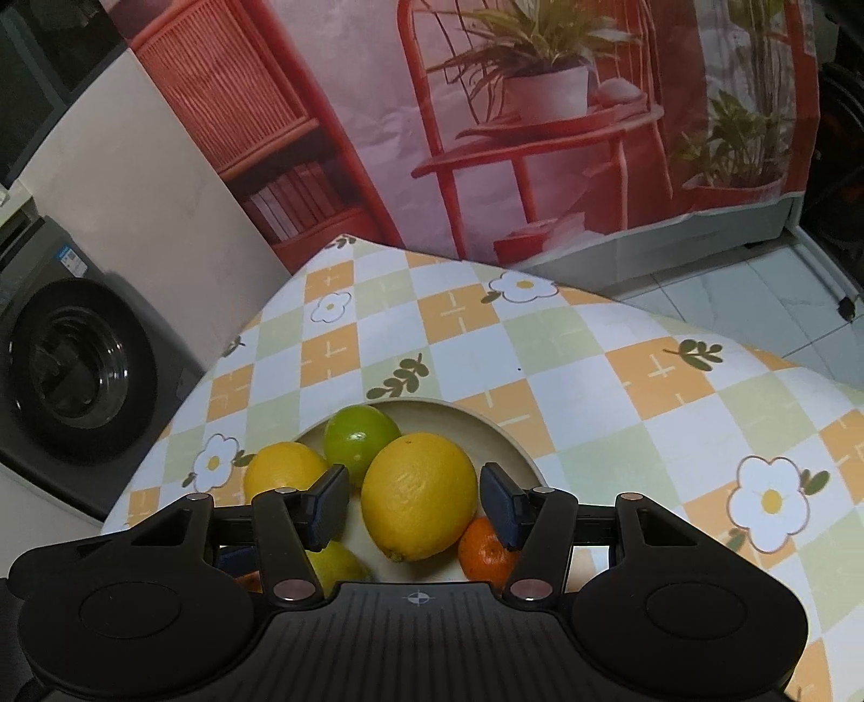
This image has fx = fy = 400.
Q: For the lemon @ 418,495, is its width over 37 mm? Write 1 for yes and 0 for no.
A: 1
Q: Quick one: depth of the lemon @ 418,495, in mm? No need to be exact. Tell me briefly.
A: The lemon @ 418,495 sits about 171 mm away.
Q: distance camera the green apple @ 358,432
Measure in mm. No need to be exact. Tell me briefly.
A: Looks like 215 mm.
